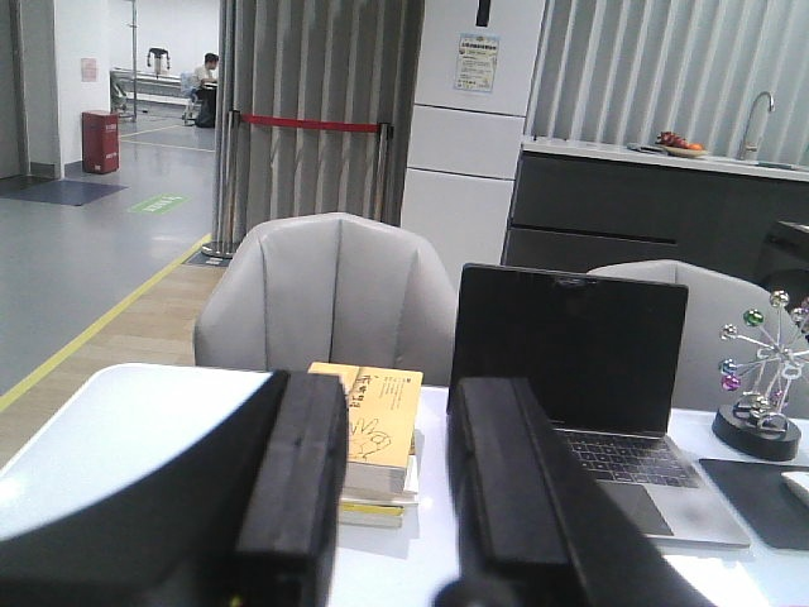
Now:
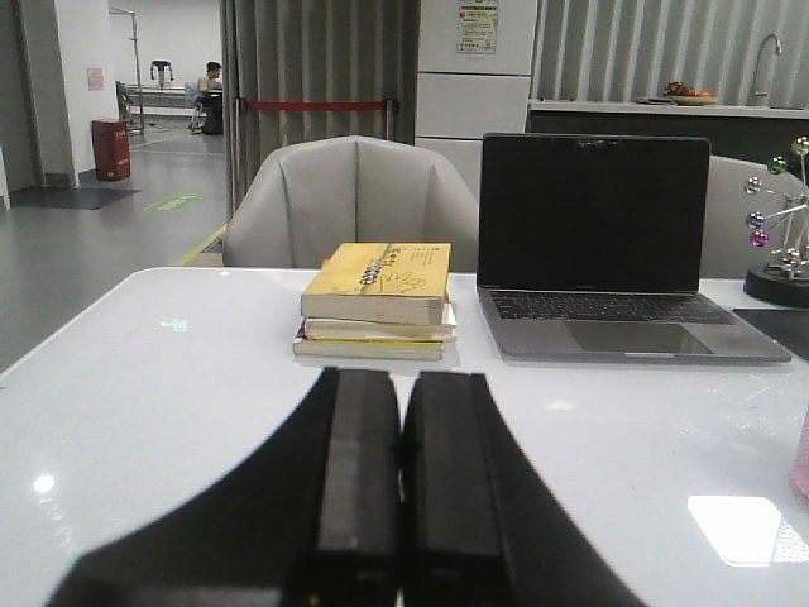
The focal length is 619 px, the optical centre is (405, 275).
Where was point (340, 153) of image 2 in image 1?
[323, 233]
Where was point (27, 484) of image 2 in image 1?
out of view
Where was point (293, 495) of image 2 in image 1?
on the gripper
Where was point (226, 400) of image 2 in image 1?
hidden
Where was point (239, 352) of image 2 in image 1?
hidden
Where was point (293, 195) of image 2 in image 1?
[272, 275]
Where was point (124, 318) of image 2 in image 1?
[80, 443]
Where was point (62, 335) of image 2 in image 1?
[14, 468]
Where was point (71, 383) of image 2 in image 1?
hidden
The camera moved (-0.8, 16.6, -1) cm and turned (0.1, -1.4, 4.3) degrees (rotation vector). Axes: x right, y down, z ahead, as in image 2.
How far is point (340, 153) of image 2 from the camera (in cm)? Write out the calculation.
Match in image 1: (323, 233)
Lens distortion: small
Corrected for the turn = (323, 233) rotated by (-0.1, 1.4, -4.3) degrees = (335, 240)
Shift in y = 240 − 153 = 87 px
Pixels from centre = 240 − 275 = -35 px
Depth = (focal length × move down − pixels from centre × move ahead) / shift = (619 × 16.6 − (-35) × (-1)) / 87 = (10275.4 − 35) / 87 = 10240.4 / 87 = 117.7 cm
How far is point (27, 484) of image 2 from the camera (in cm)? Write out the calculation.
Match in image 1: out of view, so can't triangulate
Depth ≈ 42.6 cm
